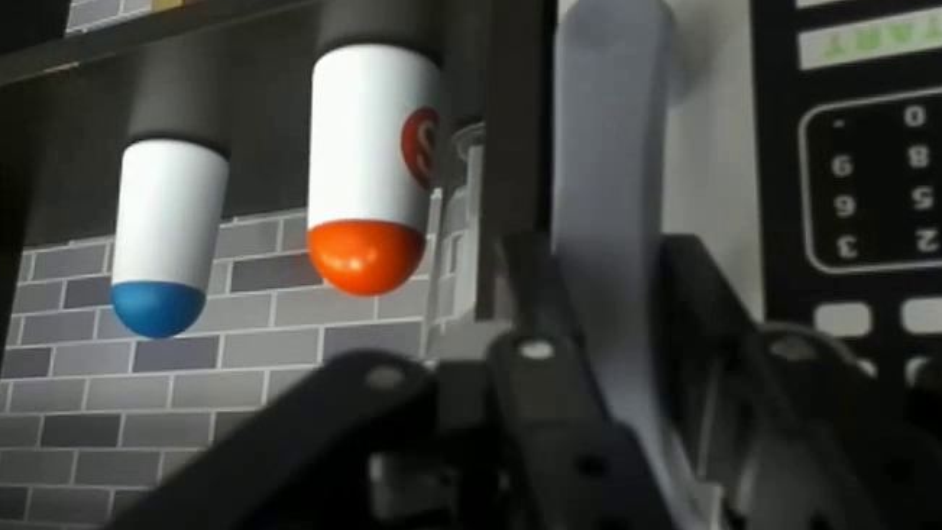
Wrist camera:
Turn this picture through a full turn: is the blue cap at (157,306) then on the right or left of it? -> Left.
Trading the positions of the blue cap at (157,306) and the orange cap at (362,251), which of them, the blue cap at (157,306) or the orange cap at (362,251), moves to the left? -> The orange cap.
